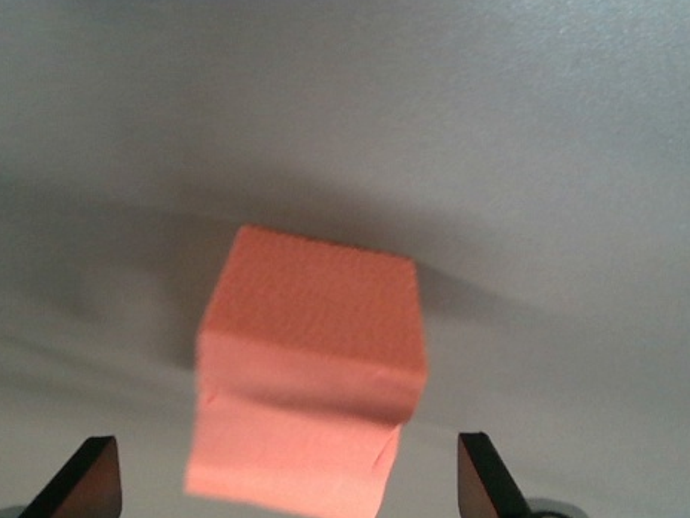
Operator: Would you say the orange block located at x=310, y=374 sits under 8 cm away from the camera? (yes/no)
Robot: no
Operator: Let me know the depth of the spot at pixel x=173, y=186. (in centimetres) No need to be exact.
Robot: 19 cm
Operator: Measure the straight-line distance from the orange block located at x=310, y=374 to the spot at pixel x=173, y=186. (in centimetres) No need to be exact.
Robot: 8 cm
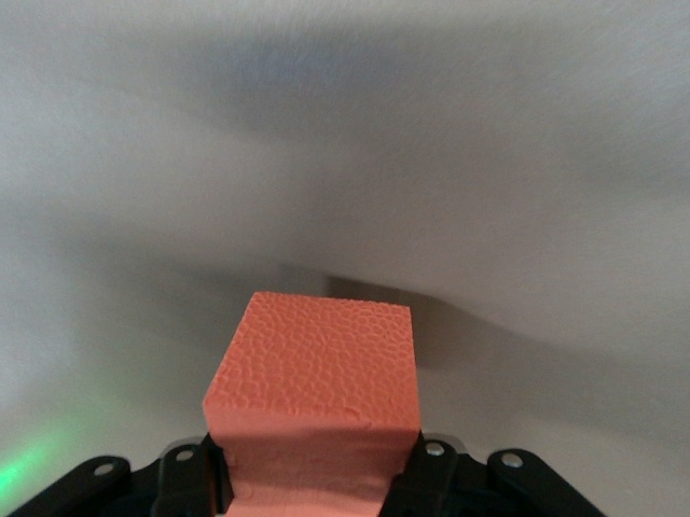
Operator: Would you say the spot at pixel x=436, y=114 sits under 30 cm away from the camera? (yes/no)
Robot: yes
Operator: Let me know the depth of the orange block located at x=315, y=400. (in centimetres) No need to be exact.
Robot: 12 cm
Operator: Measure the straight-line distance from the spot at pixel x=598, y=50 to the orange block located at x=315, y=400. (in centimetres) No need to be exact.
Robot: 13 cm
